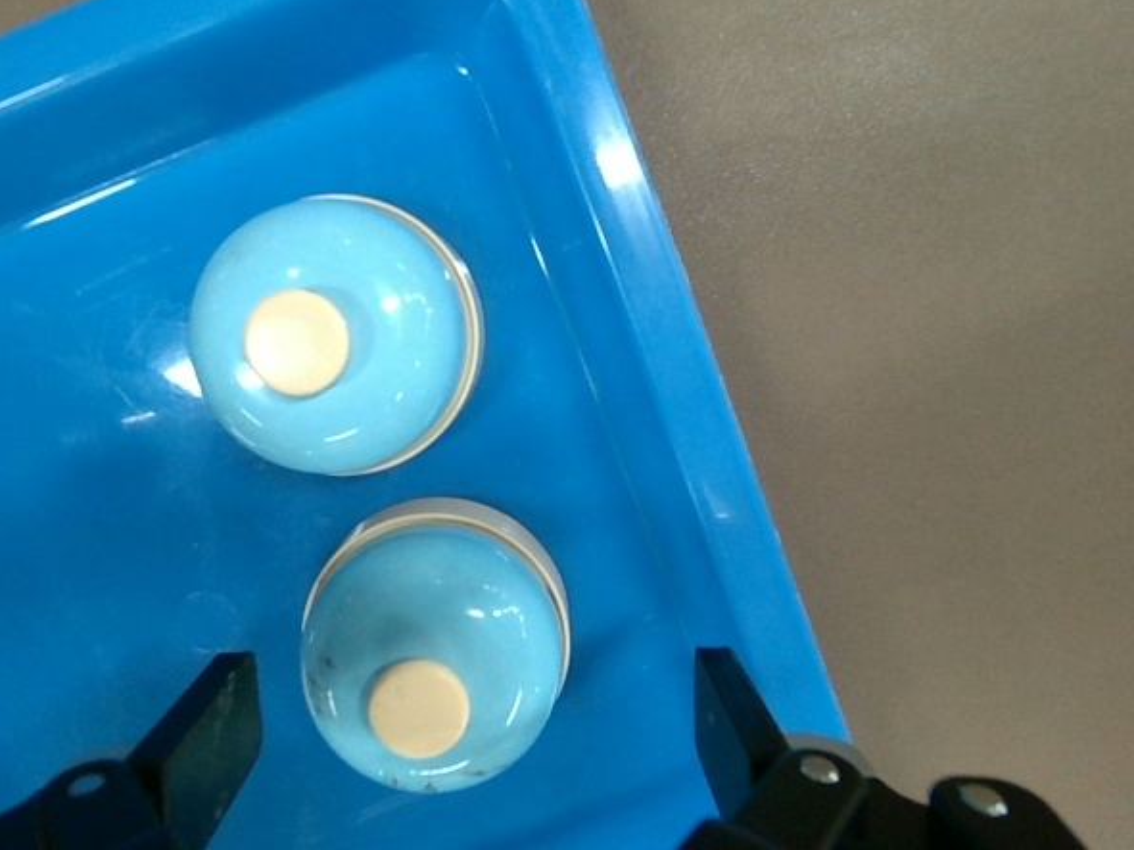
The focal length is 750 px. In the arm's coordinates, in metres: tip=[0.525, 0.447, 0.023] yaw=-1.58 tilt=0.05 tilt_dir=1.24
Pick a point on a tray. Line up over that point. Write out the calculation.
Tray: pixel (100, 542)
Spot straight below the gripper: (475, 662)
Error right in the picture ≈ -0.098 m
Error up in the picture ≈ 0.020 m
Picture right, in the arm's axes = (cos(yaw), sin(yaw)) = (cos(-1.58), sin(-1.58)) = (-0.009, -1.000)
Picture up, in the arm's axes = (-sin(yaw), cos(yaw)) = (1.000, -0.009)
Move = error right * picture right + error up * picture up = -0.098 * (-0.009, -1.000) + 0.020 * (1.000, -0.009) = (0.021, 0.098) m
New position = tip + move = (0.525, 0.447) + (0.021, 0.098) = (0.546, 0.545) m
Length of the move = sqrt(0.021^2 + 0.098^2) = 0.100 m
Lined up already (within 0.02 m)? 0.100 >= 0.02, so no
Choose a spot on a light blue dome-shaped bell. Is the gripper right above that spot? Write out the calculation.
Light blue dome-shaped bell: pixel (334, 336)
Spot straight below the gripper: (475, 662)
Error right in the picture ≈ -0.024 m
Error up in the picture ≈ 0.072 m
Picture right, in the arm's axes = (cos(yaw), sin(yaw)) = (cos(-1.58), sin(-1.58)) = (-0.009, -1.000)
Picture up, in the arm's axes = (-sin(yaw), cos(yaw)) = (1.000, -0.009)
Move = error right * picture right + error up * picture up = -0.024 * (-0.009, -1.000) + 0.072 * (1.000, -0.009) = (0.072, 0.023) m
New position = tip + move = (0.525, 0.447) + (0.072, 0.023) = (0.597, 0.470) m
Length of the move = sqrt(0.072^2 + 0.023^2) = 0.076 m
Lined up (within 0.02 m)? 0.076 >= 0.02, so no
